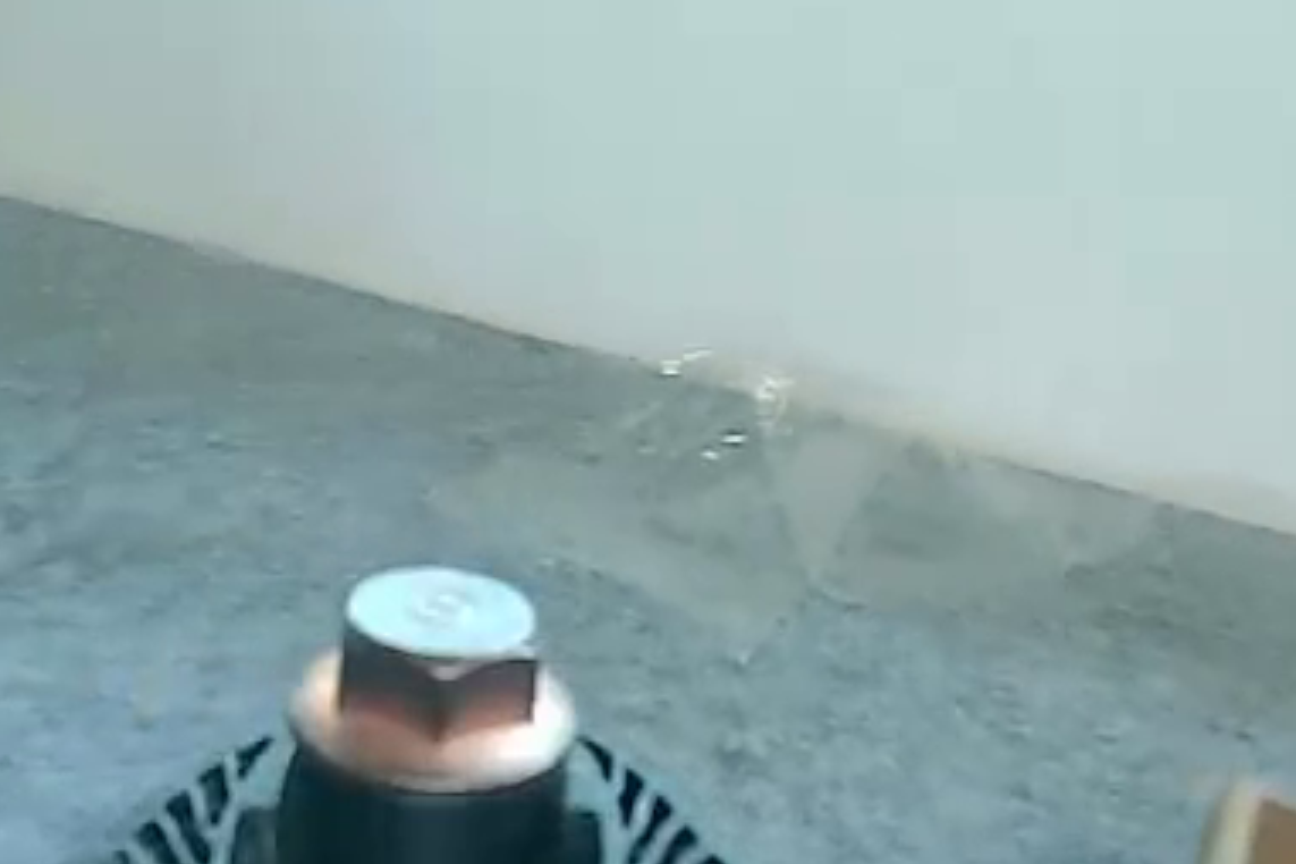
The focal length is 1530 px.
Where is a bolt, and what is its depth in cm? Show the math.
Location: (440, 658)
Opposite edges: (341, 654), (535, 654)
Span in the image = 535 - 341 = 194 px
Real span: about 1.4 cm
Depth = focal length * real span / span in the image = 1530 * 1.4 / 194 = 11.0 cm
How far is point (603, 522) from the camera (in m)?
0.430
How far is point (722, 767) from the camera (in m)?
0.342
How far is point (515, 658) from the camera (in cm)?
10.9
